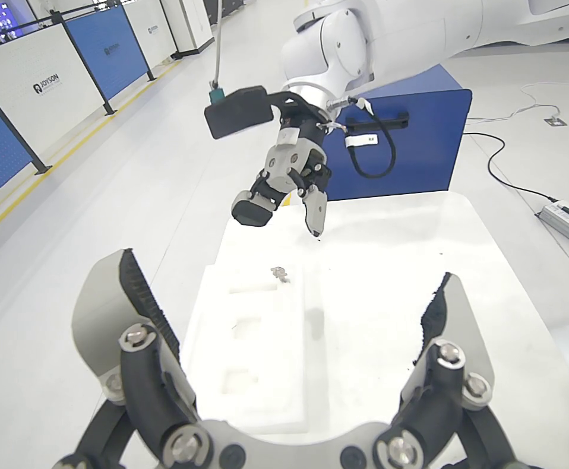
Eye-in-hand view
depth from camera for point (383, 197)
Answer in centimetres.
About 72.5 centimetres from the camera.
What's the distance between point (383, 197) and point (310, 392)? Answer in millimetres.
I'd say 507 millimetres.
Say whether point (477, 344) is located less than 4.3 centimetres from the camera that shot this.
no
